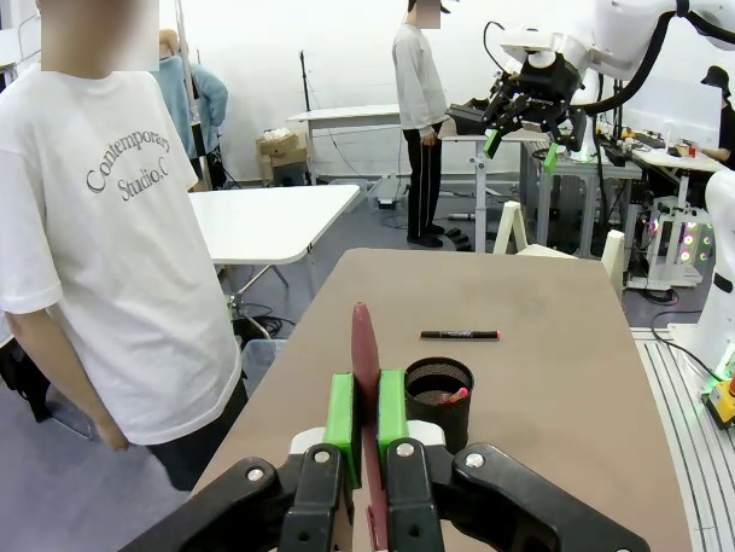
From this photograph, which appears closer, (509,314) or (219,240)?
(509,314)

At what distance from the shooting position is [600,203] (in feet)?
8.491

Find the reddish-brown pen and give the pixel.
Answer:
(365, 340)

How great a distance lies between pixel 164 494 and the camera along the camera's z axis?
1.471m

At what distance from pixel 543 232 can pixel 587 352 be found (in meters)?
1.837

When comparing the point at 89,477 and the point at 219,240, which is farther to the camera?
the point at 89,477

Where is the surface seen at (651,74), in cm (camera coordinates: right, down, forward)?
(161.1, -115.5, 193.2)

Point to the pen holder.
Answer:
[437,402]

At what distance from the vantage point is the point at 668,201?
213.5 cm

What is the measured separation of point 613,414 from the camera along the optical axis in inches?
20.48

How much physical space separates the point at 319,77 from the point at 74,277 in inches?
165.90

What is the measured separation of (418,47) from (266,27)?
2710mm

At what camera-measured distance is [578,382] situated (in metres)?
0.589

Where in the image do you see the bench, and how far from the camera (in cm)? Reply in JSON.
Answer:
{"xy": [558, 384], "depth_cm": 59.0}

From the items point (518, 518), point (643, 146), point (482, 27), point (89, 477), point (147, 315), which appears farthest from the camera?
point (482, 27)

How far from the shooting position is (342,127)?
12.245ft

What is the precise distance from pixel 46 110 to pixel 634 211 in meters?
2.699

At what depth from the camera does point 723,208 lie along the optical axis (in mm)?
615

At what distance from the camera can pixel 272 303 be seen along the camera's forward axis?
2.697m

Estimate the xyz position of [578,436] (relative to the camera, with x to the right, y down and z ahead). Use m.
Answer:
(0.277, 0.209, 0.501)
